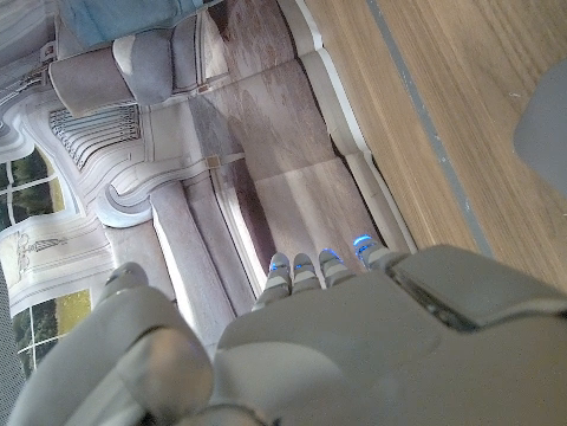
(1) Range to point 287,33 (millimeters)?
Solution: ~556 millimeters.
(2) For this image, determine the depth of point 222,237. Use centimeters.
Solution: ~43.0 centimeters.
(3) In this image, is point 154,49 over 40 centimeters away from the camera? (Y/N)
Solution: Y.
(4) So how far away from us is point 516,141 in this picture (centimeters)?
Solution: ~18.4 centimeters.
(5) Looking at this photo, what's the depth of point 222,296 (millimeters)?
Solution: ~439 millimeters.
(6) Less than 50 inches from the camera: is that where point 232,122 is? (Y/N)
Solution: Y.
